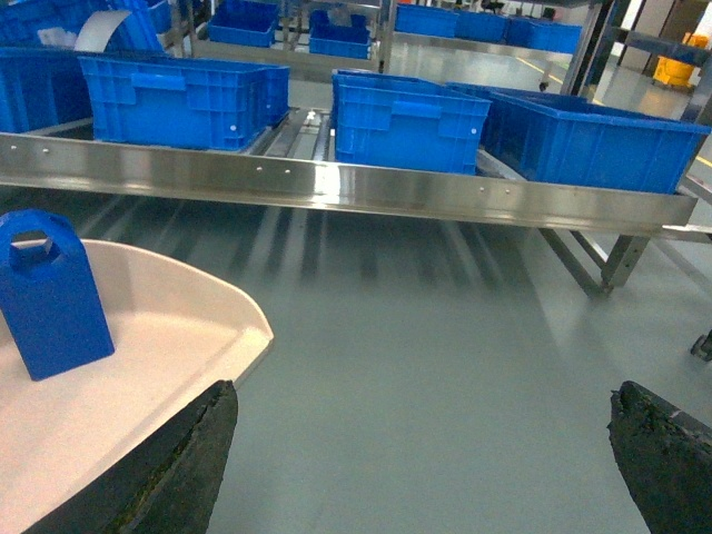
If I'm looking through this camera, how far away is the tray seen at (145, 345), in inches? Depth: 11.2 in.
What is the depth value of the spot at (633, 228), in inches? Somewhere near 41.3 in.
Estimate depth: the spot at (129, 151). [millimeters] Maybe 881 mm.
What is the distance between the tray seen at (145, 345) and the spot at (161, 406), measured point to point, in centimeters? It's about 5.4 cm.
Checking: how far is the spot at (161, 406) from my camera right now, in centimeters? I'd estimate 24.8 cm.
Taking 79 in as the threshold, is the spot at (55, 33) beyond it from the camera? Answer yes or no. no
